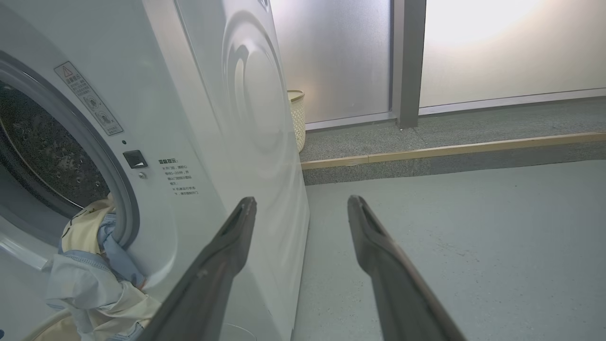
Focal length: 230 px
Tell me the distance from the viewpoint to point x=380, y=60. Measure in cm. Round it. 110 cm
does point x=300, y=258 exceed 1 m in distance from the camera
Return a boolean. False
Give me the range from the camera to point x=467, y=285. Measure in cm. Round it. 56 cm
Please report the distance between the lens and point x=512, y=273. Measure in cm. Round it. 56 cm
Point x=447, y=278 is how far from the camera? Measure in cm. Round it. 58 cm
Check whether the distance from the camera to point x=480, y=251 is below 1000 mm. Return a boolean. True
